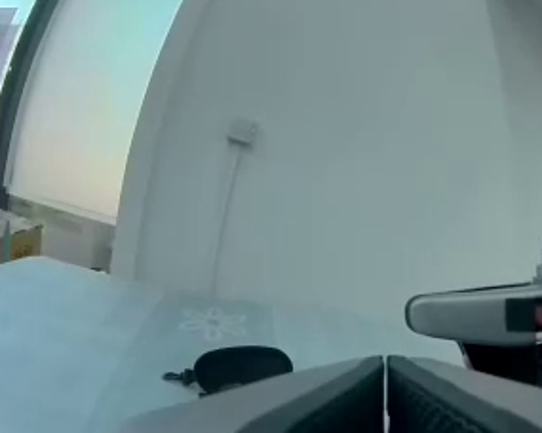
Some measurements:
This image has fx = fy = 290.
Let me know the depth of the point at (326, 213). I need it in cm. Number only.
107.5

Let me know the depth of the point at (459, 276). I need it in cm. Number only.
107.4

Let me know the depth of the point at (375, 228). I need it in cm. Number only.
107.1

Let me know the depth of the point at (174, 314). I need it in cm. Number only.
69.8

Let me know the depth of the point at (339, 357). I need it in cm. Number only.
58.8

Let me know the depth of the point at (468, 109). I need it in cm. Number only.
100.2

